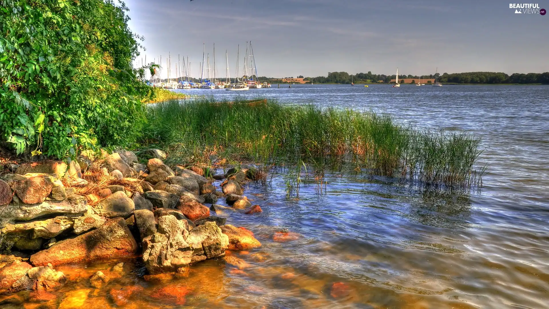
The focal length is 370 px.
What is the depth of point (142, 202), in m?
6.277
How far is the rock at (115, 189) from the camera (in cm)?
633.6
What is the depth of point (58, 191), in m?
5.035
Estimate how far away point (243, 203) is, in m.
7.422
